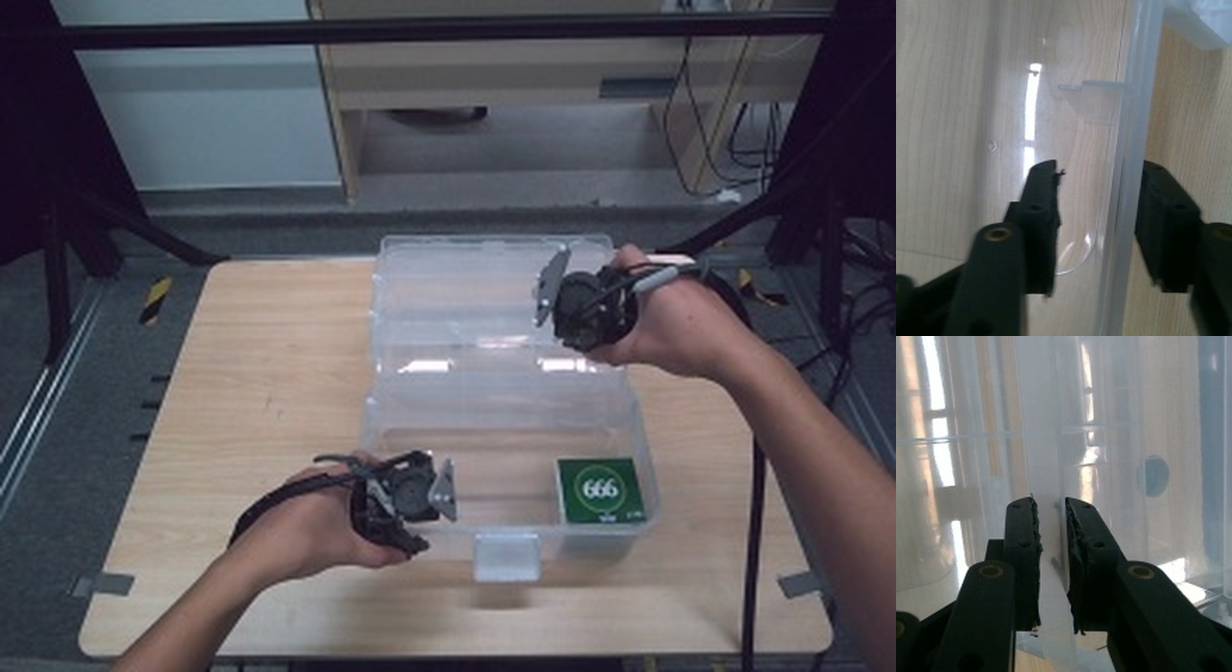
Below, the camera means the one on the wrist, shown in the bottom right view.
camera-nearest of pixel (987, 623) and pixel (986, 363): Pixel (987, 623).
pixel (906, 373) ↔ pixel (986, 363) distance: 70 mm.
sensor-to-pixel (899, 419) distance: 237 mm.
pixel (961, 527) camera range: 266 mm.
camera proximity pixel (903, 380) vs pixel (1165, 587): Pixel (1165, 587).
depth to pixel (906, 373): 236 mm.
